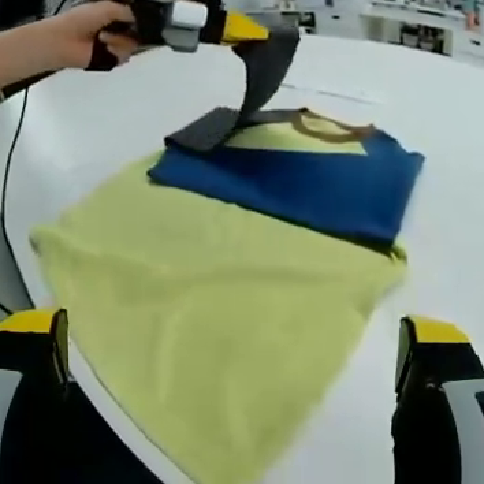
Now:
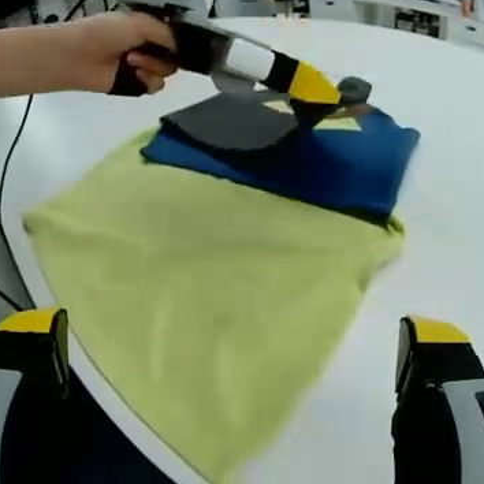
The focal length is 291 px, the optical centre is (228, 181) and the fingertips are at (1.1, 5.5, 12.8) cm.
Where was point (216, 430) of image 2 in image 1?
[222, 451]
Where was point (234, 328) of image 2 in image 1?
[239, 351]
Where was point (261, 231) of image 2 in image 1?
[266, 256]
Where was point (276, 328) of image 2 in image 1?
[281, 352]
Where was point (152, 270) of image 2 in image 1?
[159, 292]
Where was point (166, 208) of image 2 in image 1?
[171, 229]
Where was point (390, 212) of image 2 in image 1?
[393, 240]
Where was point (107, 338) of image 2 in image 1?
[114, 357]
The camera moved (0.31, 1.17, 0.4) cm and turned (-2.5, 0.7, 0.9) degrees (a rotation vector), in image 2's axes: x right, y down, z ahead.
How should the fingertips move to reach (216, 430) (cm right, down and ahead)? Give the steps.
Match in image 1: (222, 451)
Lens distortion: too large to triangulate
Estimated depth ≈ 12.7 cm
Right of the camera ≈ -0.8 cm
Down from the camera ≈ 14.9 cm
From the fingertips = (right, down, depth) - fingertips = (-0.8, 14.9, 12.7) - (1.1, 5.5, 12.8) = (-1.9, 9.4, -0.1) cm
If I closed now, would that point be between the fingertips? no
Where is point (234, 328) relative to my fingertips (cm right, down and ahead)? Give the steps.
Match in image 1: (239, 351)
Lens distortion: too large to triangulate
Estimated depth ≈ 18.2 cm
Right of the camera ≈ 0.4 cm
Down from the camera ≈ 10.1 cm
From the fingertips = (right, down, depth) - fingertips = (0.4, 10.1, 18.2) - (1.1, 5.5, 12.8) = (-0.7, 4.6, 5.4) cm
If I closed now, would that point be between the fingertips? no
